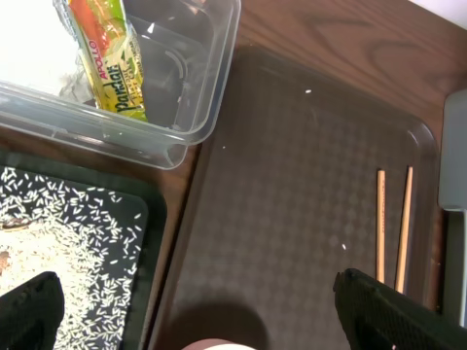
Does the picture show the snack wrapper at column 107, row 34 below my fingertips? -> No.
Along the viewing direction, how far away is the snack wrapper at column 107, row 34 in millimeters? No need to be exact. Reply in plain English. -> From where the picture was taken, the snack wrapper at column 107, row 34 is about 264 millimetres away.
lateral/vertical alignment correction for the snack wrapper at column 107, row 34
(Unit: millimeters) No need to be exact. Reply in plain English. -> The lateral and vertical move bringing the gripper in line with the snack wrapper at column 107, row 34 is 75 millimetres to the left and 62 millimetres up.
